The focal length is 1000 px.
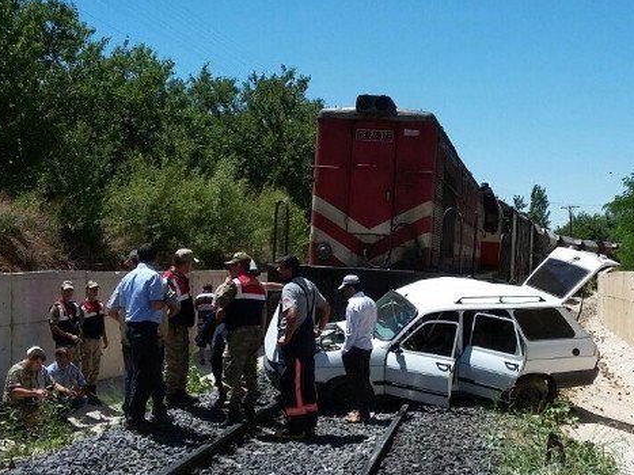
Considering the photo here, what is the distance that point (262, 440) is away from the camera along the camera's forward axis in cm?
1071

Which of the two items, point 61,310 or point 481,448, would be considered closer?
point 481,448

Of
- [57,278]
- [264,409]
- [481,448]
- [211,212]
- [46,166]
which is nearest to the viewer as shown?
[481,448]

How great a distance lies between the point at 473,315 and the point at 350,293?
1.63 meters

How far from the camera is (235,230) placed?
99.6 feet

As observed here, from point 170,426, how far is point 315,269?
4.75m

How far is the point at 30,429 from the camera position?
10.6m

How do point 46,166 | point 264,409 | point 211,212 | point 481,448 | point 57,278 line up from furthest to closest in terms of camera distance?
point 211,212 → point 46,166 → point 57,278 → point 264,409 → point 481,448

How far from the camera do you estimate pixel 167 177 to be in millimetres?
27167

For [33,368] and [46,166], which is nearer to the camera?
[33,368]

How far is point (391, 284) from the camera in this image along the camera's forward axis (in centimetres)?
1492

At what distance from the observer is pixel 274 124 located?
45607 mm

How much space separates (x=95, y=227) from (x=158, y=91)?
17939 millimetres

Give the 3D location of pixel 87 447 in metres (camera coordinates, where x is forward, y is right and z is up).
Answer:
(9.49, -2.16, -1.98)

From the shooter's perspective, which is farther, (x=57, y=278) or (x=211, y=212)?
(x=211, y=212)

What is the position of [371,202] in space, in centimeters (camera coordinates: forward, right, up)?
(1571, 86, 55)

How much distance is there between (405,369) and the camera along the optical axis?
1267 cm

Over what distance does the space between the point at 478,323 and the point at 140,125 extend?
26.8 metres

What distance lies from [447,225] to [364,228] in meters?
2.39

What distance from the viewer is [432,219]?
1562cm

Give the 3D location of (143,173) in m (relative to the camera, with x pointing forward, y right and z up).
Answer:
(27.30, -4.74, 1.76)

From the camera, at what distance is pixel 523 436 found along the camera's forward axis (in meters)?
10.5

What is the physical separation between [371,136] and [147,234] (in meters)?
11.3
